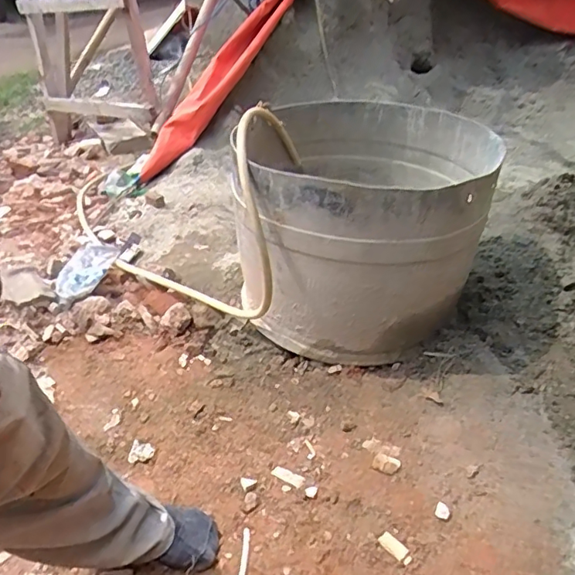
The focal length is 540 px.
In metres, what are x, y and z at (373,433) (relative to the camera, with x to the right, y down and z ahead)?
(0.170, 0.289, 1.062)

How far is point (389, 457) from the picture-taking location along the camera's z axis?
1.014m

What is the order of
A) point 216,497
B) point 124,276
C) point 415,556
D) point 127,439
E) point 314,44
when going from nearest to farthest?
point 415,556 < point 216,497 < point 127,439 < point 124,276 < point 314,44

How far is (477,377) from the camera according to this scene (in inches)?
43.91

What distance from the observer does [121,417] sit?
115.6 cm

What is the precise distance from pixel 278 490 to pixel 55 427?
482 millimetres

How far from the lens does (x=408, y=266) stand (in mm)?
1053

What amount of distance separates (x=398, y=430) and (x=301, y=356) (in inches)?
10.85

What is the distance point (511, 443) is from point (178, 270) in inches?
37.31

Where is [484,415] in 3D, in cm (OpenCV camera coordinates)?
(38.2, 24.9, 104.6)

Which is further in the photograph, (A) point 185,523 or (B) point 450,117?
(B) point 450,117

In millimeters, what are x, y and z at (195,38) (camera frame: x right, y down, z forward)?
(-395, -1067, 2304)

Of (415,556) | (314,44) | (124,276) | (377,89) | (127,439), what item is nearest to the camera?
(415,556)

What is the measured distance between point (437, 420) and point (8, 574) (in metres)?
0.800

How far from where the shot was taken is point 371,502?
3.104ft

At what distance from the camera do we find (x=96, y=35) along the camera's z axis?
245.5 centimetres

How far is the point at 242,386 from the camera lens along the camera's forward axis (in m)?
1.223

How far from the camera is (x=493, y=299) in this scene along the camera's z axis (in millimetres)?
1271

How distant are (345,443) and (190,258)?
28.91 inches

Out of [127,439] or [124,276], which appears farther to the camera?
[124,276]

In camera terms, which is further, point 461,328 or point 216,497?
point 461,328

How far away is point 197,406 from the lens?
3.839 ft

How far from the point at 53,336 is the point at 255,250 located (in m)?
0.577
